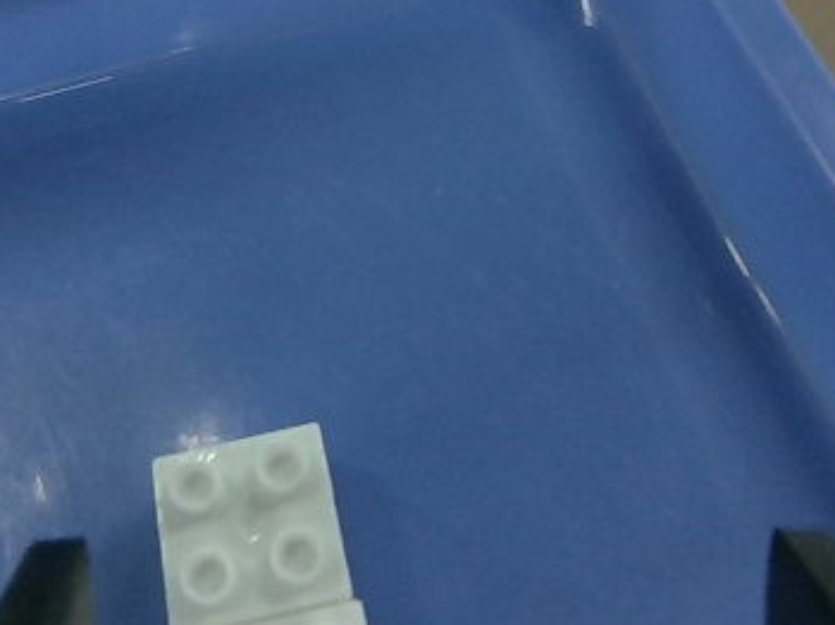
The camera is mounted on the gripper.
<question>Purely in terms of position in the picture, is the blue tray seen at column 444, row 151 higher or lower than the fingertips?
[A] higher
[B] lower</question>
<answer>[A]</answer>
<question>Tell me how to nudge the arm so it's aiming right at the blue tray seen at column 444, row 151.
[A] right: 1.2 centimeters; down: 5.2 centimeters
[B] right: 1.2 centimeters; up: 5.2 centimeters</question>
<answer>[B]</answer>
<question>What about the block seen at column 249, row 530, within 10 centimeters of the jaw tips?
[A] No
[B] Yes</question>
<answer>[B]</answer>
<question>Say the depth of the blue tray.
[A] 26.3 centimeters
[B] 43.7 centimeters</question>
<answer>[A]</answer>
